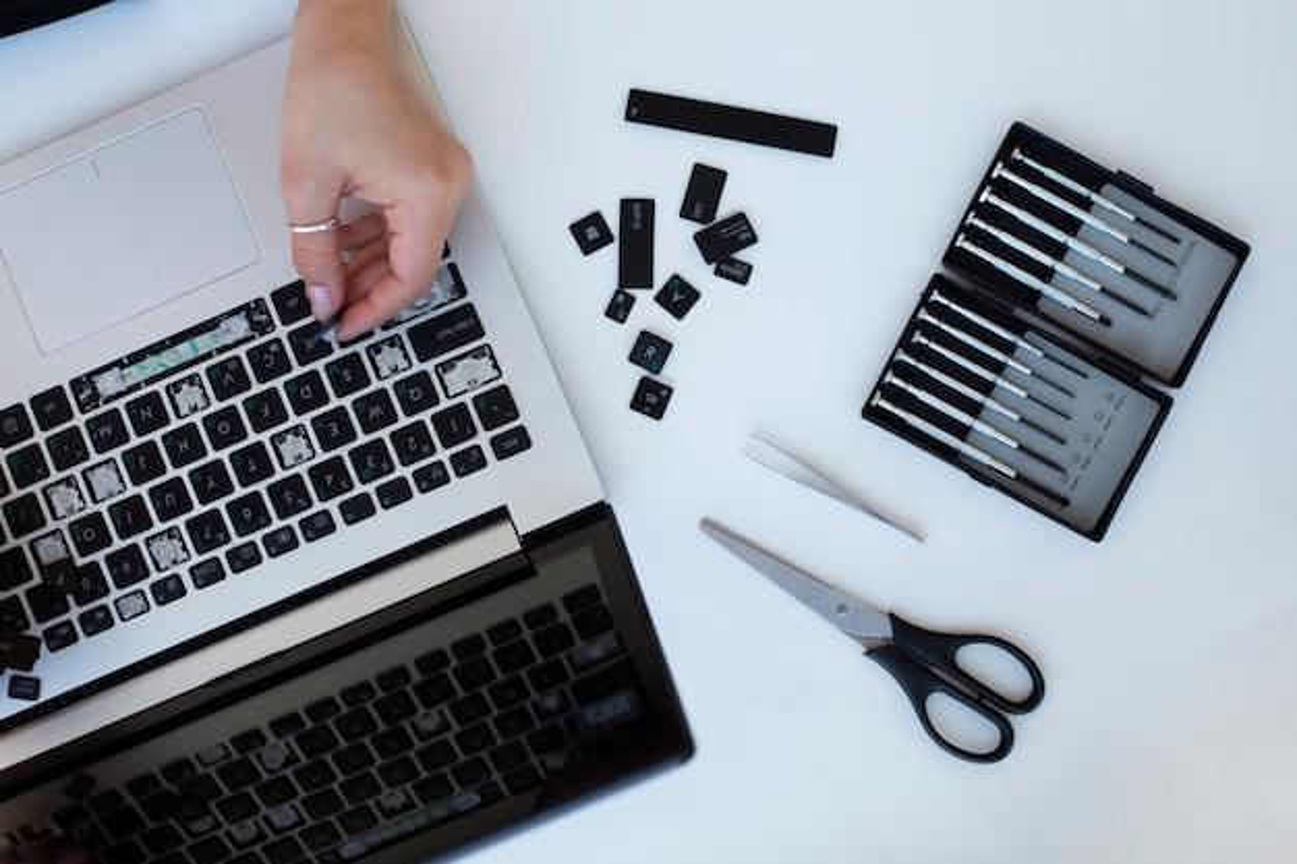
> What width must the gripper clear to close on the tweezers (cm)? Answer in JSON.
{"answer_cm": 0.9}
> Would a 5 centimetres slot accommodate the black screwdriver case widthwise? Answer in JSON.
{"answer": false}
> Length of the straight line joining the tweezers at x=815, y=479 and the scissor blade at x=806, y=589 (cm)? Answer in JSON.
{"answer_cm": 5.1}
